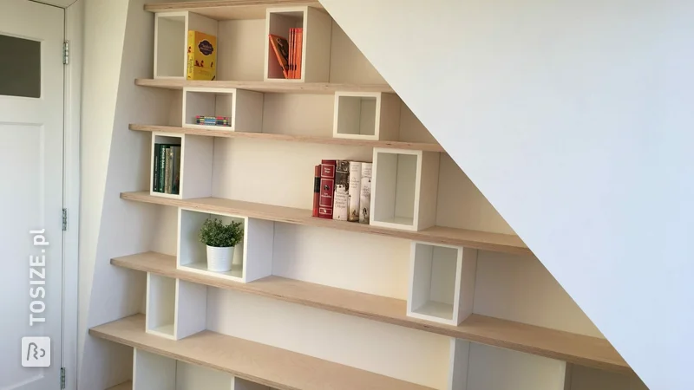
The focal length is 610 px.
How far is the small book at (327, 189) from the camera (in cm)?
266.0
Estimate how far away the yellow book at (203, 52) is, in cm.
301.0
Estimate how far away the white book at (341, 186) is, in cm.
262.5
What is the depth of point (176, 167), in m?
3.100
